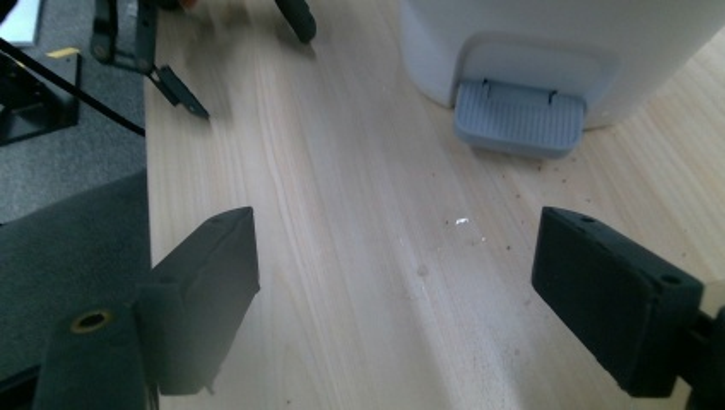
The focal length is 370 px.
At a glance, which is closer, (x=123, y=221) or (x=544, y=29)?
(x=544, y=29)

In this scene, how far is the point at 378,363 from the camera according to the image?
0.188 metres

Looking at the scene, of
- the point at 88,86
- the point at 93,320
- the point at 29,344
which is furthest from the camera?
the point at 88,86

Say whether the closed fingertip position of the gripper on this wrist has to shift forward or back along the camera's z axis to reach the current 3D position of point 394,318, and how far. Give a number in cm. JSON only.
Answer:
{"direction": "forward", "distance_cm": 8.4}

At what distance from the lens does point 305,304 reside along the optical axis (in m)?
0.203

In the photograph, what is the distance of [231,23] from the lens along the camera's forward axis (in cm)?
30.0

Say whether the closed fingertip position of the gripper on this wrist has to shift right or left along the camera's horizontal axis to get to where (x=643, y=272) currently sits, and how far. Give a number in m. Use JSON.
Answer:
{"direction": "right", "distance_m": 0.042}

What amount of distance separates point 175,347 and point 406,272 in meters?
0.152

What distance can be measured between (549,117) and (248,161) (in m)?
0.183

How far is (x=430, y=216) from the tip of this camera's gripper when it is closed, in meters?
0.109

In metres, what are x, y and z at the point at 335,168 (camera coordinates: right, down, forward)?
(-0.016, -0.023, 0.236)

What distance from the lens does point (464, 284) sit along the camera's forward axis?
7.87 inches

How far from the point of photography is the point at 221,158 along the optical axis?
24.7 cm

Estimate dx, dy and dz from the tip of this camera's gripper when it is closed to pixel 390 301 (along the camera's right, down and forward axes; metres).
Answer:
(0.007, 0.046, 0.087)

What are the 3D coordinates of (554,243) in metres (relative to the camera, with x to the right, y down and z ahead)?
(0.047, 0.010, 0.090)

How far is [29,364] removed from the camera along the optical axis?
26.7 cm

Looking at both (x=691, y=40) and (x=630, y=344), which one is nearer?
(x=630, y=344)

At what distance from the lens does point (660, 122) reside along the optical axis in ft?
0.749

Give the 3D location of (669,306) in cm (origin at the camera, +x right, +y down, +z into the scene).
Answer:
(5.2, 1.7, 6.3)

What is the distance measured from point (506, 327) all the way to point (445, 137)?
11.8 cm

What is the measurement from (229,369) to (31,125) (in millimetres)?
1381

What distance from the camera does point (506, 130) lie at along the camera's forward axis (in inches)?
7.94

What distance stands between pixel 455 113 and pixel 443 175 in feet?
0.124

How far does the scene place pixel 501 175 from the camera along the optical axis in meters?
0.224

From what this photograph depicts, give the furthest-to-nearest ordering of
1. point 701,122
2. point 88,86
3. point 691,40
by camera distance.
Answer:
point 88,86
point 701,122
point 691,40

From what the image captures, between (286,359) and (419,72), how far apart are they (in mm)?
187

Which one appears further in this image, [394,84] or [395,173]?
[394,84]
